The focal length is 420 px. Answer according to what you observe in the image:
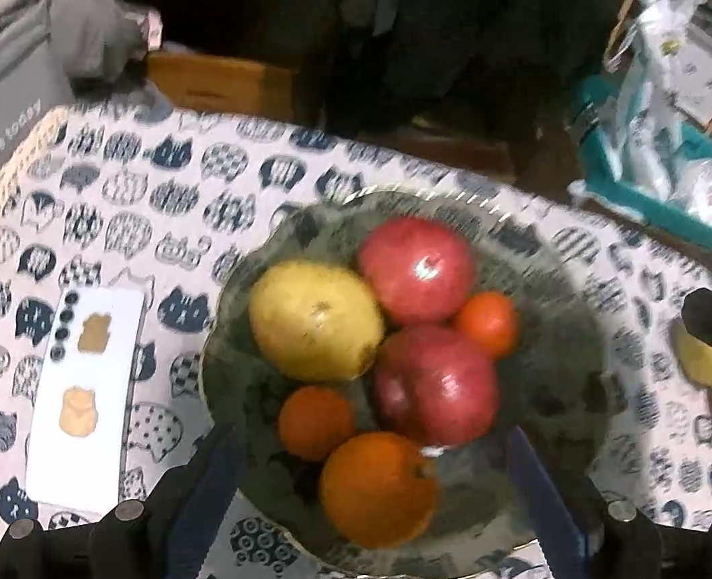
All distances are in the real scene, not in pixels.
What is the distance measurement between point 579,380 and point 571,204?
13.77 inches

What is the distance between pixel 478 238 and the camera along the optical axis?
31.1 cm

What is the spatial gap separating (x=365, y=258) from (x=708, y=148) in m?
0.78

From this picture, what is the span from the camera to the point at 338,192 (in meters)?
0.32

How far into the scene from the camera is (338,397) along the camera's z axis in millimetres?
225

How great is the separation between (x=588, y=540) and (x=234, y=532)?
0.21 m

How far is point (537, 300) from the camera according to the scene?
284 millimetres

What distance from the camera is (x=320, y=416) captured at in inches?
8.47

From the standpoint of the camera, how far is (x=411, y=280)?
235mm

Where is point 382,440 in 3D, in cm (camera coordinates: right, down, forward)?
(1.3, 7.4, 19.4)

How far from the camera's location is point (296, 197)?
0.32m

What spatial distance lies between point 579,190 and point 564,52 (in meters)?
0.20

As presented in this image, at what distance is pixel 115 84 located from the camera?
23.94 inches

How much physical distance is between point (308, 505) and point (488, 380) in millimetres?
128

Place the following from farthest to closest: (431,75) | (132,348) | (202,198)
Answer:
(431,75)
(202,198)
(132,348)

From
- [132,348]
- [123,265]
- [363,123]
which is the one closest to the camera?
[132,348]

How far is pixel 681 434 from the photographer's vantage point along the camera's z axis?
261mm

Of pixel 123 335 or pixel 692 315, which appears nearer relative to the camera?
pixel 692 315

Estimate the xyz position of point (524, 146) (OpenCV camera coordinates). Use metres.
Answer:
(0.299, -0.262, 0.672)

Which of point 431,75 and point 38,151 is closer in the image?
point 38,151

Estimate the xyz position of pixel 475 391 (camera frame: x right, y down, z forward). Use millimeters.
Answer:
(62, 53, 205)

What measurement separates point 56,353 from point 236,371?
0.14 m

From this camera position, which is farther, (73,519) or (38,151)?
(38,151)
